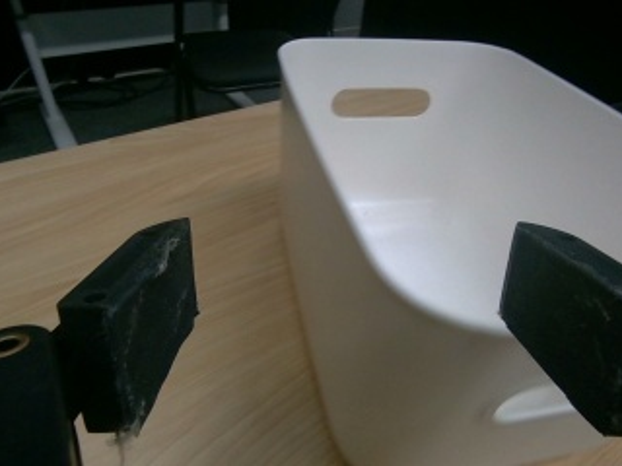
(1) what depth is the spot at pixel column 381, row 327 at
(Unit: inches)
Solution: about 5.7 in
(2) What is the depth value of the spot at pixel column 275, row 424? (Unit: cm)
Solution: about 23.8 cm
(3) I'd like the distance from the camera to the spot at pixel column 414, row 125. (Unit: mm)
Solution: about 363 mm
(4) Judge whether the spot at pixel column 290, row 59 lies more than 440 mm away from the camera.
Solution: no
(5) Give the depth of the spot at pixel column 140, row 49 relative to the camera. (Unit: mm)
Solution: about 2012 mm
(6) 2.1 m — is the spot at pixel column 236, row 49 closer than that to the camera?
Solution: yes
